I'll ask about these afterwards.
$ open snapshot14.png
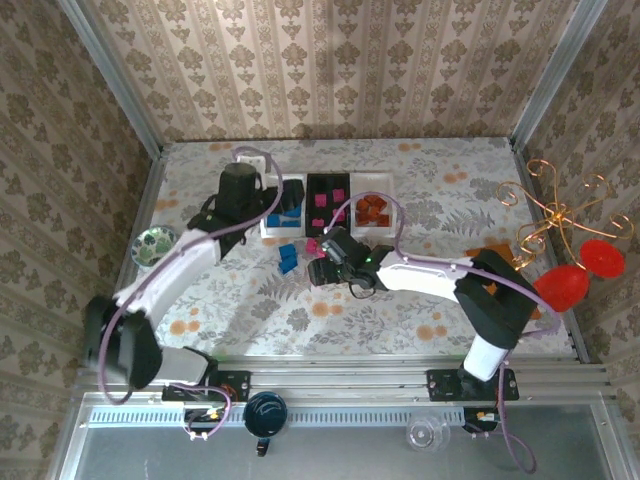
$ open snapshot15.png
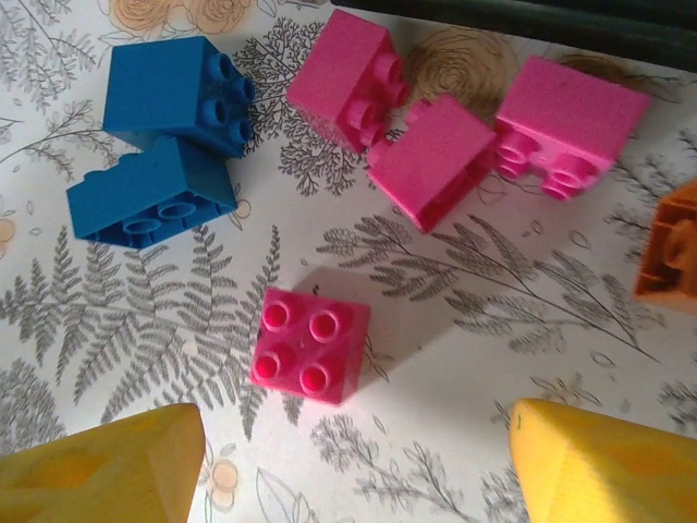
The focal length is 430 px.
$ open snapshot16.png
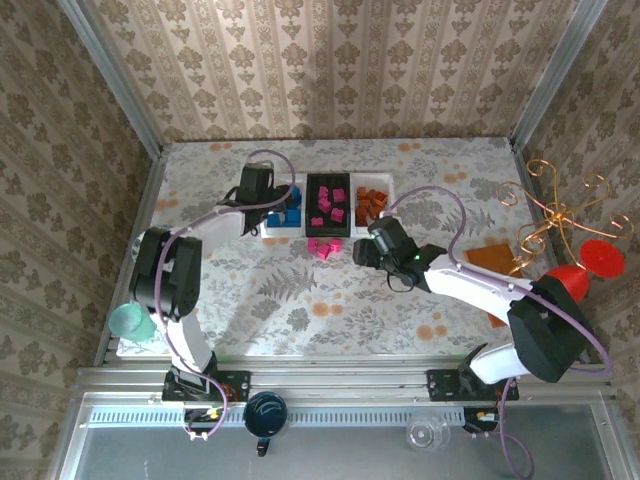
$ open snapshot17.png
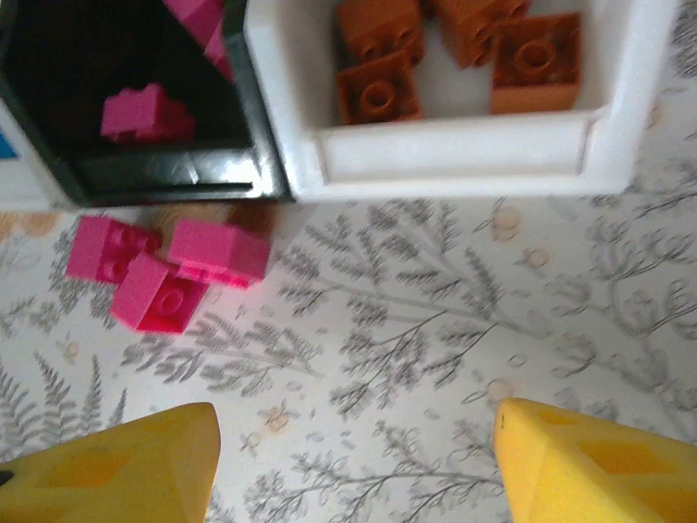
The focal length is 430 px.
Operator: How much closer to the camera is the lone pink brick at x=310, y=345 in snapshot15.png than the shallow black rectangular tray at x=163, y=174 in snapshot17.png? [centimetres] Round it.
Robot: 5 centimeters.
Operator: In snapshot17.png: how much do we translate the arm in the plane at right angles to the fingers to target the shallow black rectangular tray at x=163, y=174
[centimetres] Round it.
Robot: Left: 8 centimeters / up: 3 centimeters.
